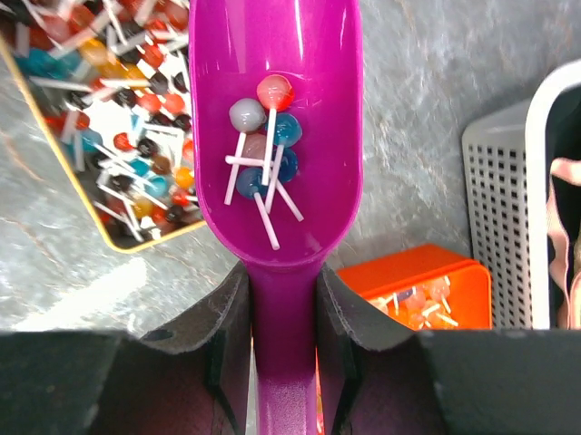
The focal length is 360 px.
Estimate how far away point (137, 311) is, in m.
0.272
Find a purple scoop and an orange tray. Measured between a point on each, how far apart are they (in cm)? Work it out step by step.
Purple scoop: at (305, 41), depth ≈ 13.3 cm
Orange tray: at (392, 274), depth ≈ 29.6 cm
Difference across the image ≈ 13.9 cm
Depth difference = 29.6 - 13.3 = 16.3 cm
Total distance = sqrt(difference across the image^2 + depth difference^2) = sqrt(13.9^2 + 16.3^2) = 21.4 cm
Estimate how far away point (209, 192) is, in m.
0.126
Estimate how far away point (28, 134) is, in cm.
22.7
